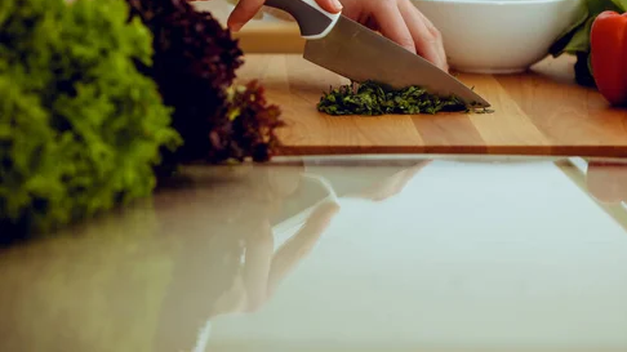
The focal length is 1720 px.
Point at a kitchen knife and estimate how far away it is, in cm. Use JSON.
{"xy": [347, 41], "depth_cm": 161.9}
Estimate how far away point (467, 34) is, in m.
1.81
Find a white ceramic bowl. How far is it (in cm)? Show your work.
Pixel: (496, 21)
Endpoints: (414, 5), (572, 23)
Size in the image = √((572 - 414)² + (23 - 5)²) = 159 px
Real size ≈ 16.7 cm
Depth = focal length · real size / size in the image = 1720 · 16.7 / 159 = 180.7 cm
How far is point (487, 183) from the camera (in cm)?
141.8
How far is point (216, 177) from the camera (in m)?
1.42
